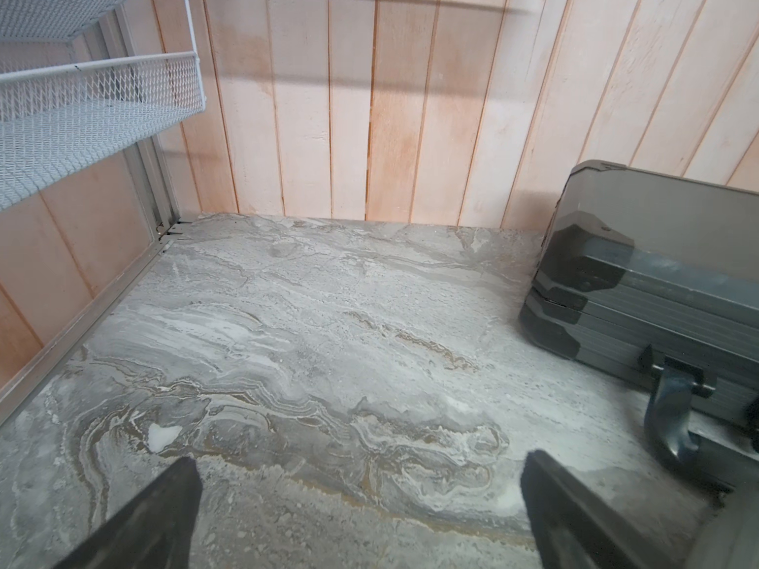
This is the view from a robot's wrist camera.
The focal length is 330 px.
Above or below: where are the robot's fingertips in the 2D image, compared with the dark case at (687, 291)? Below.
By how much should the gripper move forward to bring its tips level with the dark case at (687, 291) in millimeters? Around 116mm.
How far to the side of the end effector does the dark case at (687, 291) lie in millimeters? Right by 199mm.
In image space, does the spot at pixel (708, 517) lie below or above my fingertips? Below.
